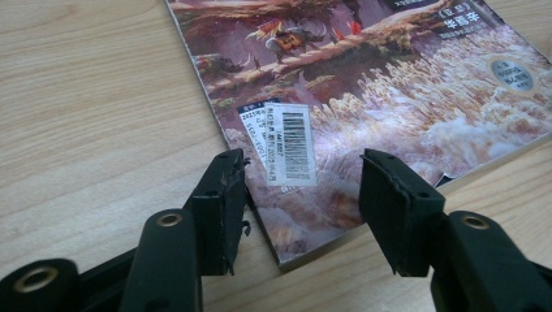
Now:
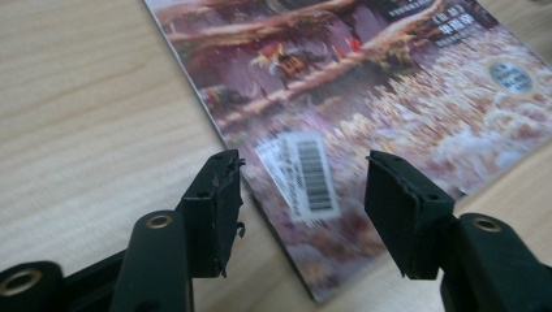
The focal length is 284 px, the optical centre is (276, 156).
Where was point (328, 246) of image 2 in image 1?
moved
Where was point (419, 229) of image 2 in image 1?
on the gripper
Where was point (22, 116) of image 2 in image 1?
[197, 148]
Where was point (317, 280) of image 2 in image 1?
moved
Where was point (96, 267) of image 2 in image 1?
on the gripper
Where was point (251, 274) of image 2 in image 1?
out of view
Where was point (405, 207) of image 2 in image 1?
on the gripper
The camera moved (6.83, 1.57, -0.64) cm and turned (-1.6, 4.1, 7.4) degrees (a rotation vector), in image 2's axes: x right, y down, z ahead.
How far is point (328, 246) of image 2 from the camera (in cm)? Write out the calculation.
In image 1: it moved, so can't triangulate
Depth by eye ≈ 11.3 cm
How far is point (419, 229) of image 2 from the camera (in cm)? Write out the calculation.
In image 1: it moves with the camera, so can't triangulate
Depth by eye ≈ 6.2 cm
